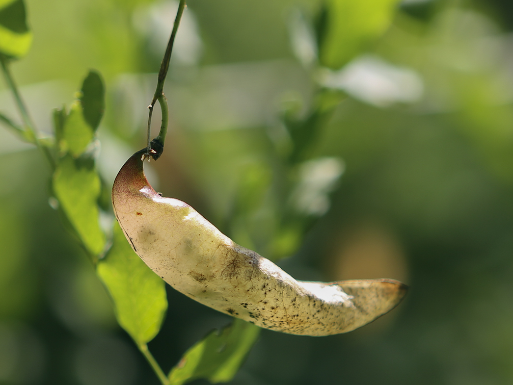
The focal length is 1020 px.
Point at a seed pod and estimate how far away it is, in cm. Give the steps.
Position in the image: (237, 266)
Endpoints: (115, 211), (368, 322)
Size in the image = √((368 - 115)² + (322 - 211)²) = 276 px
Real size ≈ 6.5 cm
Distance from the camera = focal length · real size / size in the image = 1020 · 6.5 / 276 = 24.0 cm
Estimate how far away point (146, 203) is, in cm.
23.3
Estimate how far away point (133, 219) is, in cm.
23.4
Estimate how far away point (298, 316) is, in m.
0.244
